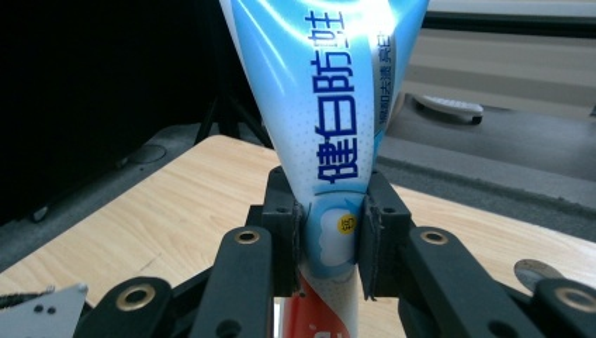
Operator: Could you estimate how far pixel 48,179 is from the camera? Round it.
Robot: The depth is 1.18 m.
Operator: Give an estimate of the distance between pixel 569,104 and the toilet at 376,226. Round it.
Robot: I can't spot any toilet.
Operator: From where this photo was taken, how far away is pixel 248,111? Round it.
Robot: Somewhere near 1.55 m.
